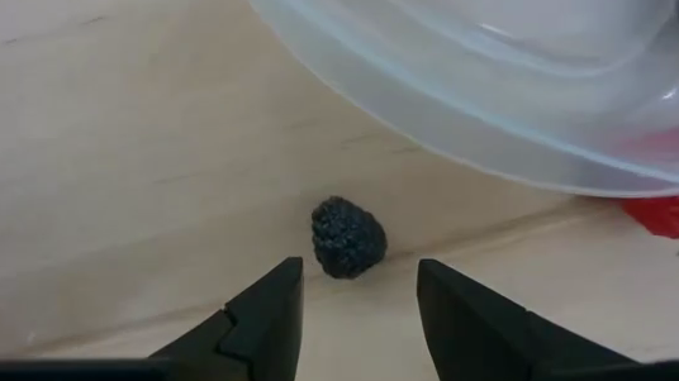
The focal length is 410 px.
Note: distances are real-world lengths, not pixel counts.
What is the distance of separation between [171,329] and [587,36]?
187 mm

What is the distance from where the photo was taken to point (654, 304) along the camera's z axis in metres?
0.160

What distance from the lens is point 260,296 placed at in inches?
3.12

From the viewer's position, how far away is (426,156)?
151 millimetres

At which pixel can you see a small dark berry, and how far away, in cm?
(347,236), 14.0 cm

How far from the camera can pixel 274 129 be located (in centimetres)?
14.9

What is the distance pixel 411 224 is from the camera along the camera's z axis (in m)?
0.155

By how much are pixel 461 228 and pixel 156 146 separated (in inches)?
4.63

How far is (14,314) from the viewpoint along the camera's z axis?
15.9 cm

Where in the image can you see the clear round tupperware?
(487, 93)

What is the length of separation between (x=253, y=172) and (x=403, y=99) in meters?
0.059

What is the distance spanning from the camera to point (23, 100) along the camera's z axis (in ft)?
0.481

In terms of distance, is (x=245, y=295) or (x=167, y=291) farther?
(x=167, y=291)

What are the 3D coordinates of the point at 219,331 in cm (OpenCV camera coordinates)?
(-2.0, 2.3, 6.5)

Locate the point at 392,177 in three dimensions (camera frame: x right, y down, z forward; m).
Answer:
(0.019, -0.005, 0.152)

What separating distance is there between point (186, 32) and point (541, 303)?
0.166 m

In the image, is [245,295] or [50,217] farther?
[50,217]

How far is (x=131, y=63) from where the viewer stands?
145mm
